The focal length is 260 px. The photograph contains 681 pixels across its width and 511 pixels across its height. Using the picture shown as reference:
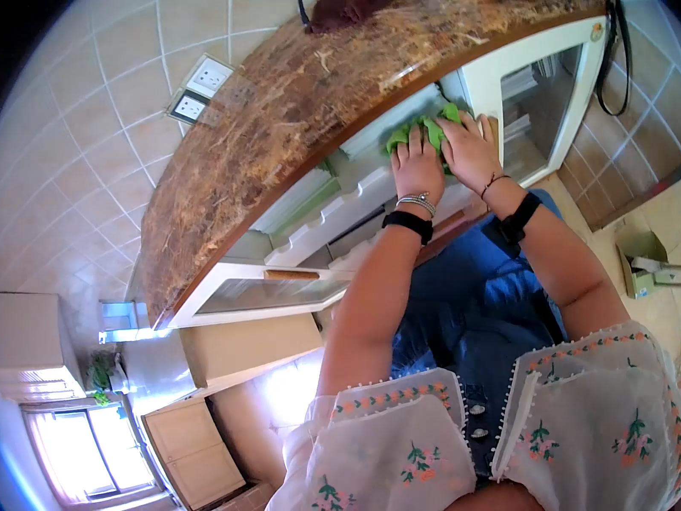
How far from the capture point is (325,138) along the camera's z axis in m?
0.30

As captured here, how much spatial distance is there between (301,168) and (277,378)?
62.08 inches

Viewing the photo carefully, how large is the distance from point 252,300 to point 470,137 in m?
0.87

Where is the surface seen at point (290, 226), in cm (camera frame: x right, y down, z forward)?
(-11.6, -6.6, 59.5)

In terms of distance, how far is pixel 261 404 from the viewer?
1.58m

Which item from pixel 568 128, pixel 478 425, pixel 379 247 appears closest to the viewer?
pixel 478 425

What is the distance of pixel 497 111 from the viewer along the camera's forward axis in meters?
0.34

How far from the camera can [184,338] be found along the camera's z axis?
69.7cm

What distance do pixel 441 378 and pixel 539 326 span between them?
0.27 m

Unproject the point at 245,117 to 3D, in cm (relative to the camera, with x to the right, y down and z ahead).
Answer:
(-17.0, -24.0, 38.9)

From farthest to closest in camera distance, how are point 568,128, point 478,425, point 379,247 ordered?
point 568,128 > point 379,247 > point 478,425

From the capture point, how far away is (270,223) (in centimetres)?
58.9

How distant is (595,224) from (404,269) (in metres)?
0.96

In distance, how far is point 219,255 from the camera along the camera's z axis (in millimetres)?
433

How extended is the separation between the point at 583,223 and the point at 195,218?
4.274 ft

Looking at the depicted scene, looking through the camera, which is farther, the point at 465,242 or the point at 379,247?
the point at 465,242

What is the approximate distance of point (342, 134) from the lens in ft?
0.99

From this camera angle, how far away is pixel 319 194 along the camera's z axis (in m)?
0.55

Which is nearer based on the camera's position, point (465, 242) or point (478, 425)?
point (478, 425)

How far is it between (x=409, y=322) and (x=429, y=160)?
0.38 meters

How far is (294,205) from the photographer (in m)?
0.56

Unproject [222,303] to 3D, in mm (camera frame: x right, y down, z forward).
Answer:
(-393, 150, 792)
